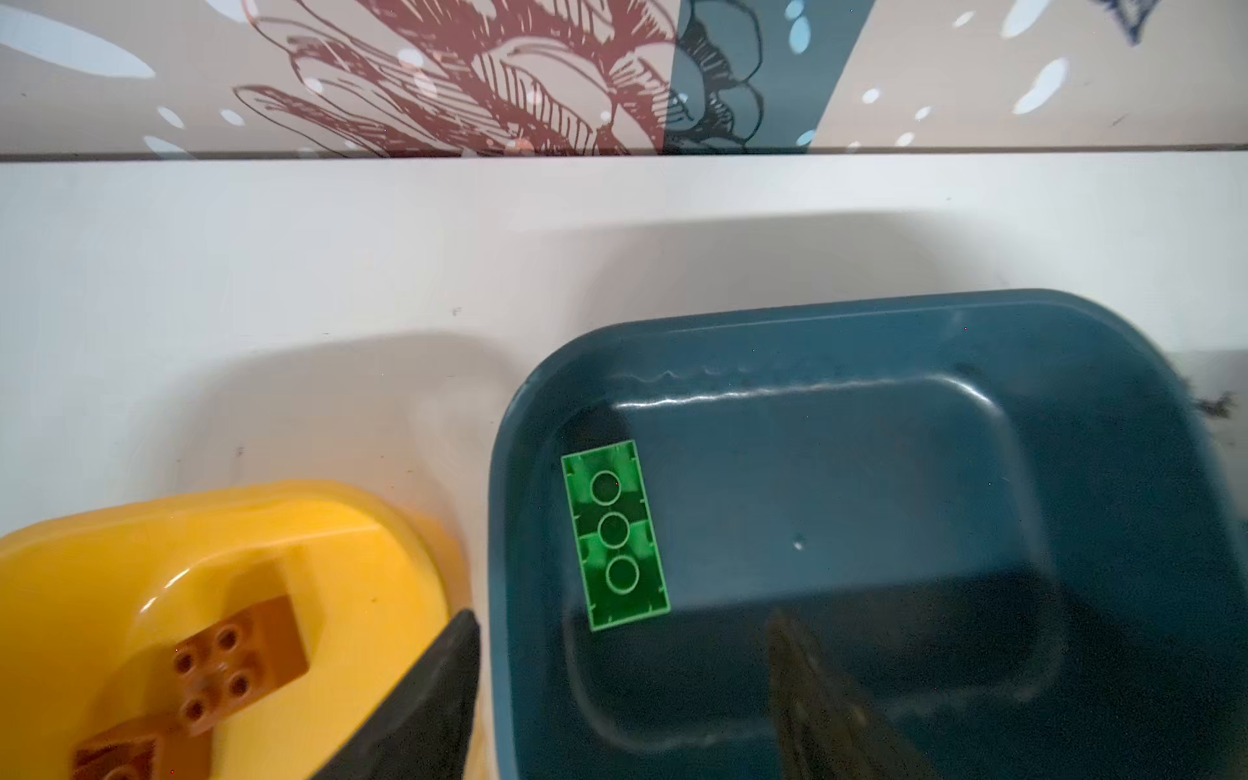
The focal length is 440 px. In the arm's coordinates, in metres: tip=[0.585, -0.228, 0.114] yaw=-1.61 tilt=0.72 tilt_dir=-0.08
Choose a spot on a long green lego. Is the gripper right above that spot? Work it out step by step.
Long green lego: at (621, 567)
Where the gripper would land: (609, 574)
Offset right in the image ≈ 0.005 m
Offset up in the image ≈ 0.003 m
Image right, in the arm's axes = (cos(yaw), sin(yaw)) = (cos(-1.61), sin(-1.61)) = (-0.039, -0.999)
Image up, in the arm's axes = (-sin(yaw), cos(yaw)) = (0.999, -0.039)
Move = offset right · image right + offset up · image up = 0.005 · (-0.039, -0.999) + 0.003 · (0.999, -0.039) = (0.003, -0.005) m
New position = tip + move = (0.585, -0.228) + (0.003, -0.005) = (0.588, -0.233) m
Distance to move = √(0.003² + (-0.005)²) = 0.006 m
Lined up (within 0.02 m)? 0.006 < 0.02, so yes
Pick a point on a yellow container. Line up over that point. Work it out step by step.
Yellow container: at (114, 580)
Where the gripper would land: (609, 574)
Offset right in the image ≈ -0.186 m
Offset up in the image ≈ 0.000 m
Image right, in the arm's axes = (cos(yaw), sin(yaw)) = (cos(-1.61), sin(-1.61)) = (-0.039, -0.999)
Image up, in the arm's axes = (-sin(yaw), cos(yaw)) = (0.999, -0.039)
Move = offset right · image right + offset up · image up = -0.186 · (-0.039, -0.999) + 0.000 · (0.999, -0.039) = (0.007, 0.186) m
New position = tip + move = (0.585, -0.228) + (0.007, 0.186) = (0.592, -0.042) m
Distance to move = √(0.007² + 0.186²) = 0.186 m
Lined up already (within 0.02 m)? 0.186 ≥ 0.02, so no
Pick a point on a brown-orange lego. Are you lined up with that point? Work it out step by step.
Brown-orange lego: at (244, 656)
Where the gripper would land: (609, 574)
Offset right in the image ≈ -0.137 m
Offset up in the image ≈ -0.026 m
Image right, in the arm's axes = (cos(yaw), sin(yaw)) = (cos(-1.61), sin(-1.61)) = (-0.039, -0.999)
Image up, in the arm's axes = (-sin(yaw), cos(yaw)) = (0.999, -0.039)
Move = offset right · image right + offset up · image up = -0.137 · (-0.039, -0.999) + (-0.026) · (0.999, -0.039) = (-0.021, 0.138) m
New position = tip + move = (0.585, -0.228) + (-0.021, 0.138) = (0.564, -0.090) m
Distance to move = √((-0.021)² + 0.138²) = 0.140 m
Lined up (within 0.02 m)? 0.140 ≥ 0.02, so no
